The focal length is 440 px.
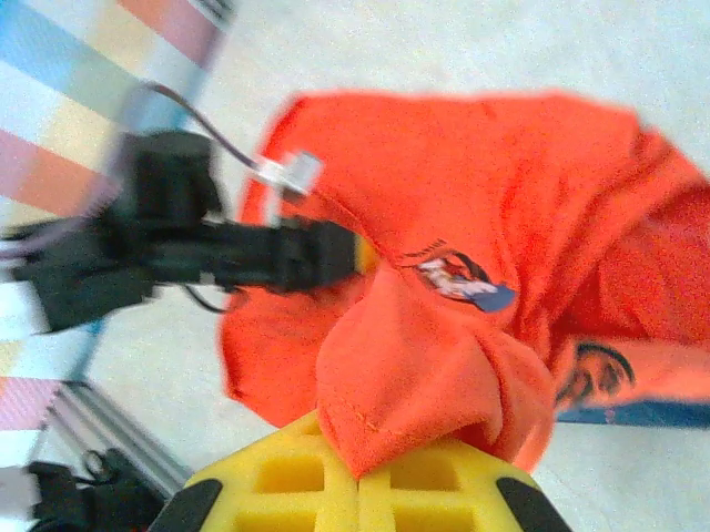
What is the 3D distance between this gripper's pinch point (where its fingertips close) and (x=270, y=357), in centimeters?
39.4

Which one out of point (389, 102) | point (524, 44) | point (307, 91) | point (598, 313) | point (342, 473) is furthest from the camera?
point (307, 91)

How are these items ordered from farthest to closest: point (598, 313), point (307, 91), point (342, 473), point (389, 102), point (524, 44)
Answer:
point (307, 91) > point (389, 102) > point (524, 44) > point (598, 313) > point (342, 473)

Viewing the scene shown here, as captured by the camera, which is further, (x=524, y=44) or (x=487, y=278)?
(x=524, y=44)

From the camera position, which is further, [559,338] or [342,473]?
[559,338]

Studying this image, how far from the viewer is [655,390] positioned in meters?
0.247

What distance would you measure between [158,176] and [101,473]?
460 millimetres

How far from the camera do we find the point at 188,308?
1.948 ft

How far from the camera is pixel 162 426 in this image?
0.554 m

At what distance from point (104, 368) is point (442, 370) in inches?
28.39

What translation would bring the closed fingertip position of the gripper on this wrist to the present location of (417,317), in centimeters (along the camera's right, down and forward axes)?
(1.3, -2.4, 0.4)

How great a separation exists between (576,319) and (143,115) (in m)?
0.746

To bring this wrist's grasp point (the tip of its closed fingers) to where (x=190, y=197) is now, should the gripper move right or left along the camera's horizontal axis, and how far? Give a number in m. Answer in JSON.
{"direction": "left", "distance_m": 0.122}

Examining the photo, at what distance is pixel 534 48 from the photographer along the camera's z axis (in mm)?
410

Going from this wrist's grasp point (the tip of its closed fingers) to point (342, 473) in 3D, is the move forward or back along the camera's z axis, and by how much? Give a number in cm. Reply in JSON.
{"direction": "back", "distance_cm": 2.8}

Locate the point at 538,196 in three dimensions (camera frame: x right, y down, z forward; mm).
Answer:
(151, -57, 346)

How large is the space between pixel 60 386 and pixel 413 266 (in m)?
0.666

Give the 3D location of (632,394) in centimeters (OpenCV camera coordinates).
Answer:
(16.4, 7.3, 25.0)

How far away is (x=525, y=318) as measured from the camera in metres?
0.318

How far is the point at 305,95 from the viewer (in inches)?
22.51

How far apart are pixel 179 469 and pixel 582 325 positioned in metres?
0.468

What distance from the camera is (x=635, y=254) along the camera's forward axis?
11.78 inches

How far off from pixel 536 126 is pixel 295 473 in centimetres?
38.8

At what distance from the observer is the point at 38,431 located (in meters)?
0.718

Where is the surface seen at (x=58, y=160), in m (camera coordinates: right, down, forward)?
(-0.449, -0.166, 0.665)

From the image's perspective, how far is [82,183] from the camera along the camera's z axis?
699 mm

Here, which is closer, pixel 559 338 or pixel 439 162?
pixel 559 338
